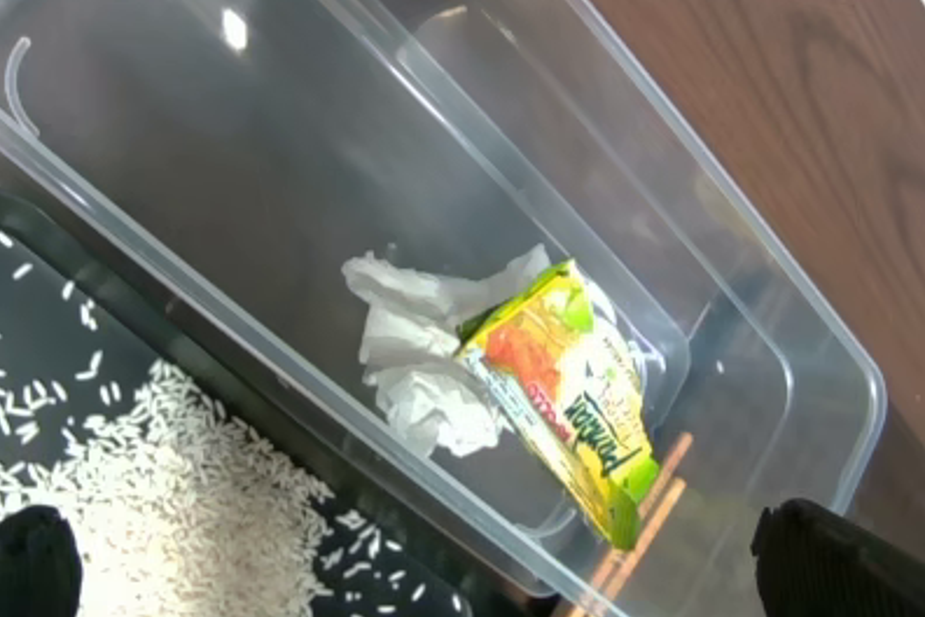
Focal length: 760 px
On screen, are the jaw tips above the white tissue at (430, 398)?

no

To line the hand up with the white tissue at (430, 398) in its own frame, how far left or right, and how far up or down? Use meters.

0.007 m right / 0.081 m down

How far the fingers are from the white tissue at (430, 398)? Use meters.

0.167 m

